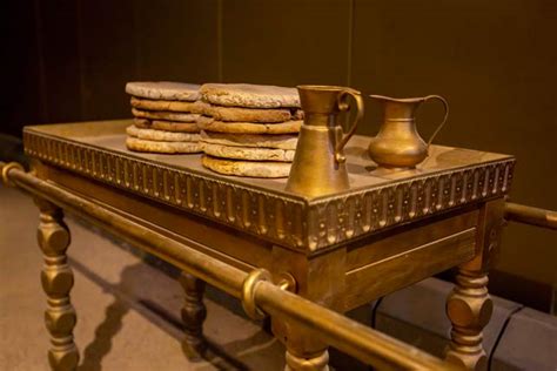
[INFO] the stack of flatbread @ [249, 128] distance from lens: 1.87 m
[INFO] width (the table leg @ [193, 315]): 0.07 m
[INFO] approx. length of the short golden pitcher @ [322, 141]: 0.20 m
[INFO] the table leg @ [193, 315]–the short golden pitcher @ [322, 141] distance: 1.43 m
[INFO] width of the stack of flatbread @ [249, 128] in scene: 0.20 m
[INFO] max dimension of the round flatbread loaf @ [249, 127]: 0.20 m
